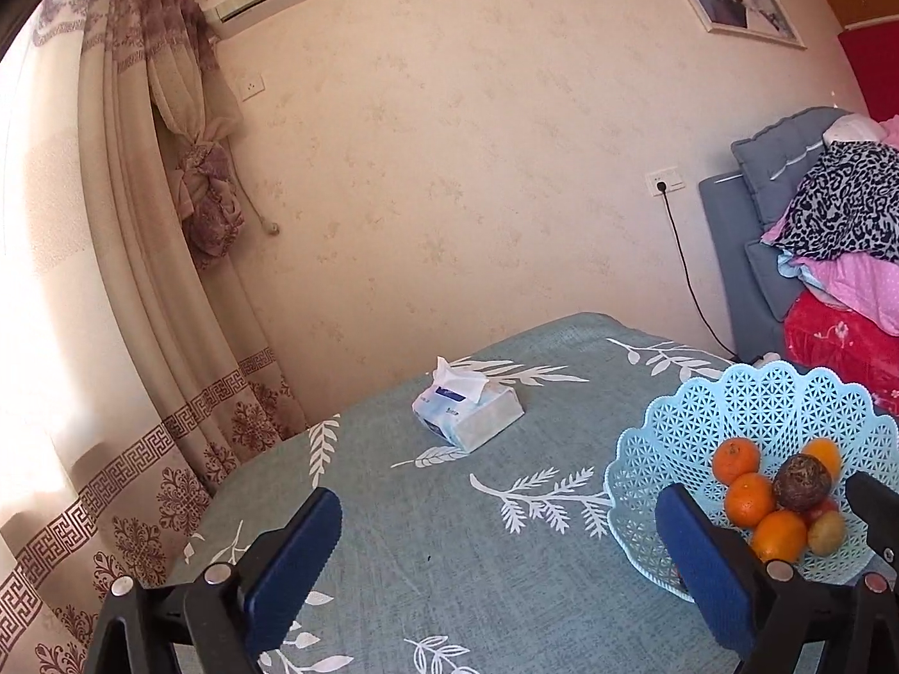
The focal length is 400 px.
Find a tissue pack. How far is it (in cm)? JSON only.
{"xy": [465, 408], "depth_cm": 45.3}
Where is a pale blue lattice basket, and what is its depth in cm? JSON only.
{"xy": [771, 405], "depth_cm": 27.3}
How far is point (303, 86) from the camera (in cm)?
92.3
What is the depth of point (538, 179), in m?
1.201
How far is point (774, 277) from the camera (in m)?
1.195
